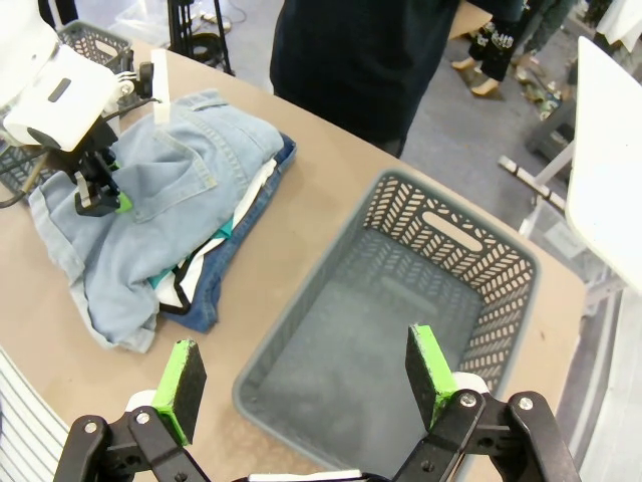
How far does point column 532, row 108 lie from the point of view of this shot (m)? 2.070
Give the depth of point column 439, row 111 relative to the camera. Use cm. 187.5
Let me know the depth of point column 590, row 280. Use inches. 59.4
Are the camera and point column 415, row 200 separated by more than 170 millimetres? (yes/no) Yes.
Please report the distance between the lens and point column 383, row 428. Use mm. 391
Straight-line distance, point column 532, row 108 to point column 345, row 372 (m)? 2.441
